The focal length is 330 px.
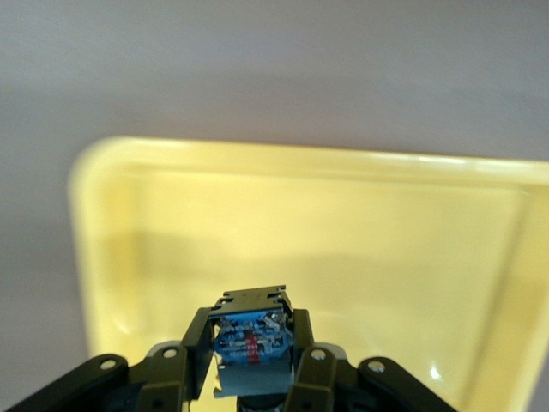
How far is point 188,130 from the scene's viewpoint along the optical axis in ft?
0.70

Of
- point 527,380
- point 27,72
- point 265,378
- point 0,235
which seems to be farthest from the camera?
point 527,380

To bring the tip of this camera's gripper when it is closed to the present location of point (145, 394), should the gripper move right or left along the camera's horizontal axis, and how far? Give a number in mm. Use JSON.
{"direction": "left", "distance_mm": 26}

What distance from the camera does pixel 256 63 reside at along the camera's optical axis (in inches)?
8.02

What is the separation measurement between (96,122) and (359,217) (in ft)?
0.61

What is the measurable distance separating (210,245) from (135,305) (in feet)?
0.24

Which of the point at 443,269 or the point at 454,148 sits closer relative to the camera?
the point at 454,148

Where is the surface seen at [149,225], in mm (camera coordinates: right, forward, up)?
(-88, 230, -12)

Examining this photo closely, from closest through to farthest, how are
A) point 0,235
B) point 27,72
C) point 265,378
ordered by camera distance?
1. point 265,378
2. point 27,72
3. point 0,235

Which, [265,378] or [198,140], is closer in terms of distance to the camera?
[265,378]

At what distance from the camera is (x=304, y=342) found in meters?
0.13

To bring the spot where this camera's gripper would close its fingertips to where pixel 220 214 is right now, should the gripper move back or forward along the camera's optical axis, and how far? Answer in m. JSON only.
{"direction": "forward", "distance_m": 0.068}

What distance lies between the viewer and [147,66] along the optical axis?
200 millimetres

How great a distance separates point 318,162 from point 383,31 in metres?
0.09

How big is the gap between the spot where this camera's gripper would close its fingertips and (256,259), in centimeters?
8.3

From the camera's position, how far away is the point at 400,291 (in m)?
0.26

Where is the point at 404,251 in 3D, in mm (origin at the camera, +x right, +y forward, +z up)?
(96, 249, -33)

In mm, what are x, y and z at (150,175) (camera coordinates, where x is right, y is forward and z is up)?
(-83, 219, 21)

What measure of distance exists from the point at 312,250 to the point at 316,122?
91 millimetres

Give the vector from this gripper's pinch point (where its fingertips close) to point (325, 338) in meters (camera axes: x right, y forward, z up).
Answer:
(0.050, 0.104, -0.046)

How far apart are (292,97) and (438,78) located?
9.6 cm

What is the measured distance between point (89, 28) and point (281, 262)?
7.54 inches

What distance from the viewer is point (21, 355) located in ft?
0.83

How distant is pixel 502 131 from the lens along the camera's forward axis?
0.741 feet

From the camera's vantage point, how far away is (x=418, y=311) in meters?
0.27

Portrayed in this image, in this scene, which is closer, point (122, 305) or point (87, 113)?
point (87, 113)

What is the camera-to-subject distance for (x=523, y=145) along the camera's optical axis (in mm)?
230
